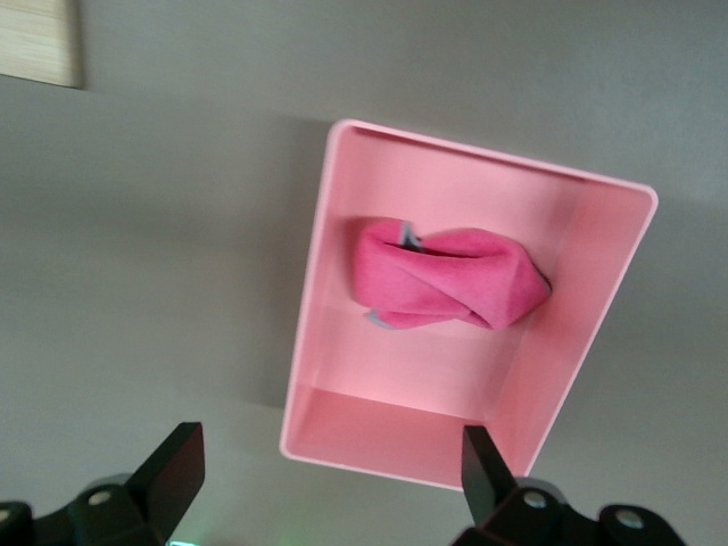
How far in the gripper's pointing direction does the pinkish-red cloth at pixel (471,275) lie beyond the fingertips?
Answer: 9.3 inches
Compute the left/right, up/down and forward/back components of the move to the wooden board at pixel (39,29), in the hand frame.
Answer: 10.5 inches left, 9.6 inches up, 9.5 inches forward
Please report the left/right offset of the pinkish-red cloth from the gripper.
Answer: 4.2 inches right
how far is the pinkish-red cloth off the gripper line vertically in the hand cam
Answer: 1.2 inches up
